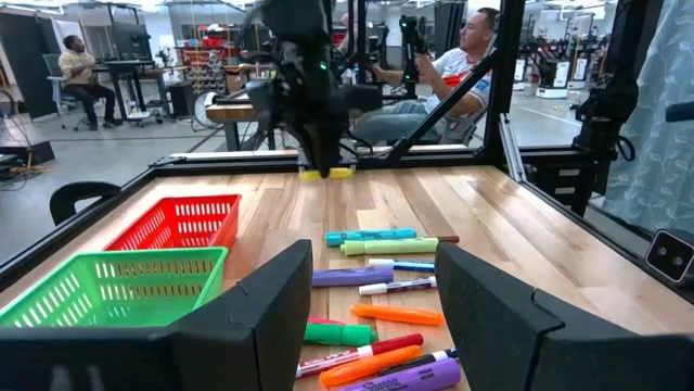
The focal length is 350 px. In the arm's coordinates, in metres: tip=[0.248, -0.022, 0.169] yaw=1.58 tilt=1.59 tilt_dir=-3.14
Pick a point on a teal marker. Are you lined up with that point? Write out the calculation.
Teal marker: pixel (336, 238)
Going straight down, the gripper lands: below the image
Error right in the image ≈ -0.030 m
Error up in the image ≈ 0.329 m
Image right, in the arm's axes = (cos(yaw), sin(yaw)) = (cos(1.58), sin(1.58)) = (-0.009, 1.000)
Image up, in the arm's axes = (-sin(yaw), cos(yaw)) = (-1.000, -0.009)
Move = error right * image right + error up * image up = -0.030 * (-0.009, 1.000) + 0.329 * (-1.000, -0.009) = (-0.329, -0.033) m
New position = tip + move = (0.248, -0.022) + (-0.329, -0.033) = (-0.081, -0.055) m
Length of the move = sqrt((-0.329)^2 + (-0.033)^2) = 0.331 m
Lined up (within 0.02 m)? 0.331 >= 0.02, so no
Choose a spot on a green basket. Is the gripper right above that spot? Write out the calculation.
Green basket: pixel (138, 288)
Going straight down, the gripper lands: below the image
Error right in the image ≈ -0.229 m
Error up in the image ≈ 0.211 m
Image right, in the arm's axes = (cos(yaw), sin(yaw)) = (cos(1.58), sin(1.58)) = (-0.009, 1.000)
Image up, in the arm's axes = (-sin(yaw), cos(yaw)) = (-1.000, -0.009)
Move = error right * image right + error up * image up = -0.229 * (-0.009, 1.000) + 0.211 * (-1.000, -0.009) = (-0.209, -0.231) m
New position = tip + move = (0.248, -0.022) + (-0.209, -0.231) = (0.039, -0.253) m
Length of the move = sqrt((-0.209)^2 + (-0.231)^2) = 0.312 m
Lined up (within 0.02 m)? 0.312 >= 0.02, so no
